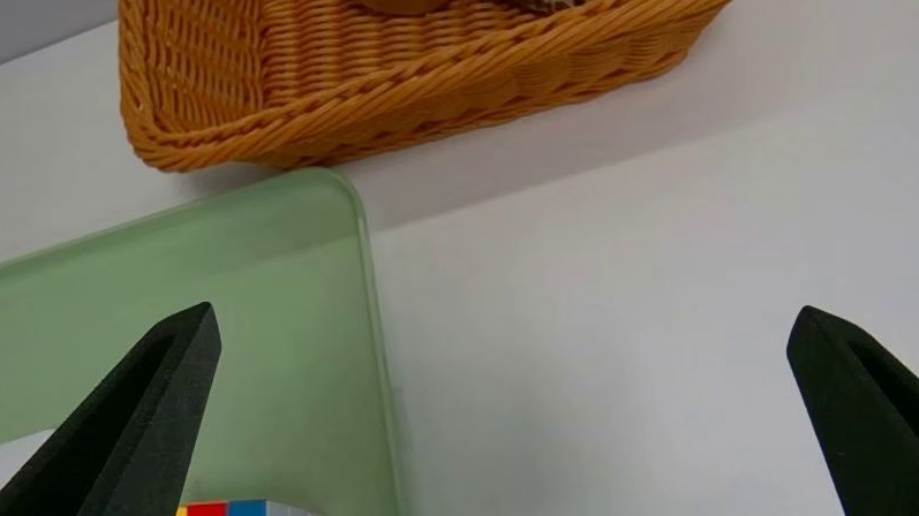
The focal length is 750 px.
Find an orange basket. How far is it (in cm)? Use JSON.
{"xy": [278, 78], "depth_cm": 41.9}
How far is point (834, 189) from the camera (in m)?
0.33
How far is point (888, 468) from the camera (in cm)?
8.7
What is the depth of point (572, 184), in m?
0.37
